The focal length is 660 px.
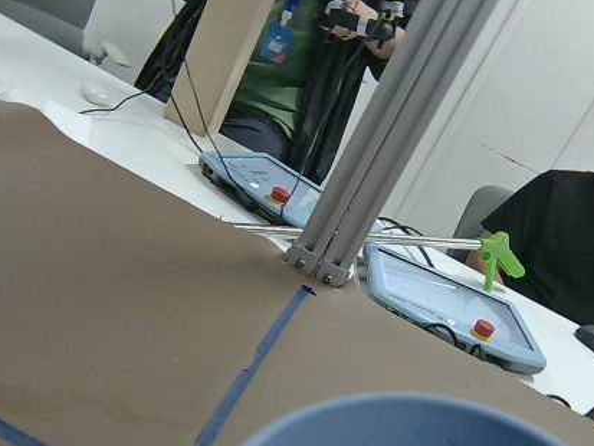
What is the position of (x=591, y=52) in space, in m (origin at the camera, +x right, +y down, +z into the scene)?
(1.052, -0.610, 2.347)

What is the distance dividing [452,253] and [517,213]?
0.284 meters

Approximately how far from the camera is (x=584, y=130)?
2410 mm

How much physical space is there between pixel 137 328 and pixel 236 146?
0.956 meters

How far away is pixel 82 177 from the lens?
66.6 cm

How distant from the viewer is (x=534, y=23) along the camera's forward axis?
237.4cm

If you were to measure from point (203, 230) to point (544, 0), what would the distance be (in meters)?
2.089

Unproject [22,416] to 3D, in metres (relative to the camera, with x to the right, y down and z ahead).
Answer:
(-0.145, 0.103, 0.358)

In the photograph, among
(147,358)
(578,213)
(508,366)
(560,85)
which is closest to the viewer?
(147,358)

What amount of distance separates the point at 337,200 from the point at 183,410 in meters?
0.302

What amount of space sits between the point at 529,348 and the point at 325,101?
0.873m

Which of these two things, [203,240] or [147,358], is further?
[203,240]

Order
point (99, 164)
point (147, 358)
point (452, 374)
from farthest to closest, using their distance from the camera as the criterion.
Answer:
point (99, 164)
point (452, 374)
point (147, 358)

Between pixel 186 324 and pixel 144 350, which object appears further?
pixel 186 324

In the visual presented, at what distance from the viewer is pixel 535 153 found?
247.1 cm

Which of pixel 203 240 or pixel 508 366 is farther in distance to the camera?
pixel 508 366

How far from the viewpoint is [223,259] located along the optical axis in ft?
2.091

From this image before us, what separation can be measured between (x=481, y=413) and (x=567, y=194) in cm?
147.9

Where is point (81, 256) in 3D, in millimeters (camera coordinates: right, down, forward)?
(-168, 27, 531)

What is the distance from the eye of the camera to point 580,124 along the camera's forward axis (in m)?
2.410

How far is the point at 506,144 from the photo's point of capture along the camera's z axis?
97.98 inches

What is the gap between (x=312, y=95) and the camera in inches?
64.79

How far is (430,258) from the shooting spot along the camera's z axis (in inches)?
49.55
